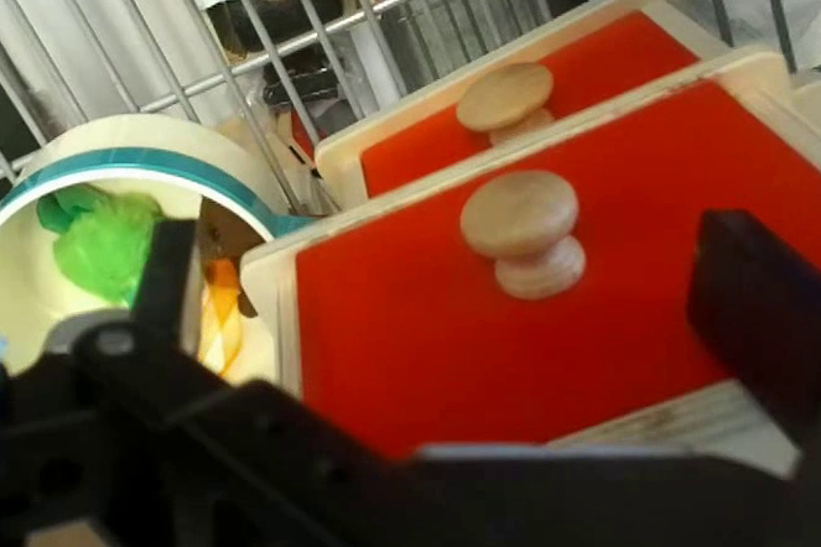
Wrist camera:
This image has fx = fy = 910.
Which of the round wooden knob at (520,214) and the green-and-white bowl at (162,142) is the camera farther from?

The green-and-white bowl.

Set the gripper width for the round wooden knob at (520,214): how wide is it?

Approx. 23 mm.

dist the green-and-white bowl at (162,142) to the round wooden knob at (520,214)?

Approx. 160 mm.

